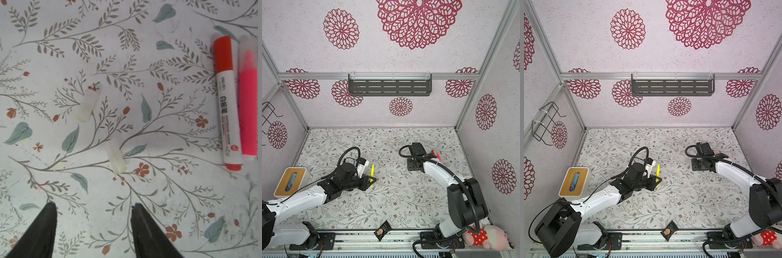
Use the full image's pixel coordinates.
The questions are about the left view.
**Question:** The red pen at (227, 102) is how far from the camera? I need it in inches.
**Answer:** about 8 in

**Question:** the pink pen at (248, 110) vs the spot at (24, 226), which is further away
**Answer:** the pink pen at (248, 110)

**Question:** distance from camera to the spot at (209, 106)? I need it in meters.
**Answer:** about 0.21 m

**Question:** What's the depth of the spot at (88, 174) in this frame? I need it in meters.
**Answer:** about 0.17 m

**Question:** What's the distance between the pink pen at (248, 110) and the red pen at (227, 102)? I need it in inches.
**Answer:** about 1 in

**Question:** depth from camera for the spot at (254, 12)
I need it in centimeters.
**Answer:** about 23 cm

